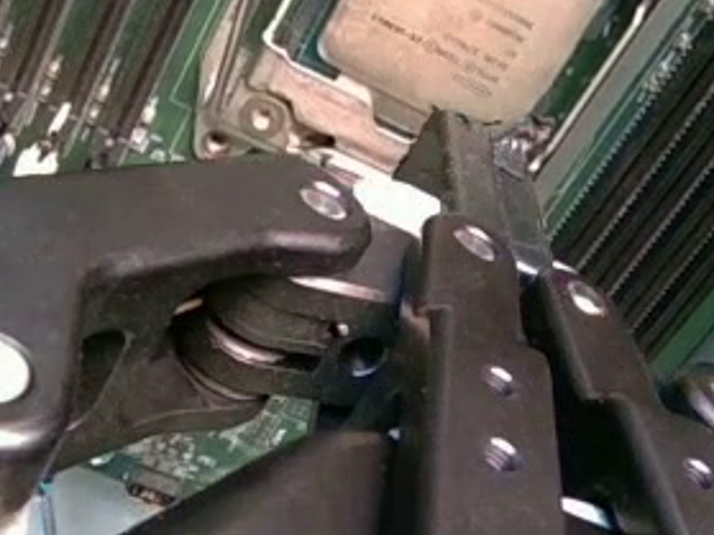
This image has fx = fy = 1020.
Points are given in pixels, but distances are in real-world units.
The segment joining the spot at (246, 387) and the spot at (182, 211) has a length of 1.0 in.
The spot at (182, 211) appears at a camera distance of 3.9 in.
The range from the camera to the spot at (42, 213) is 3.5 in.
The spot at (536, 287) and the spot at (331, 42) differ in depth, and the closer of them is the spot at (536, 287).
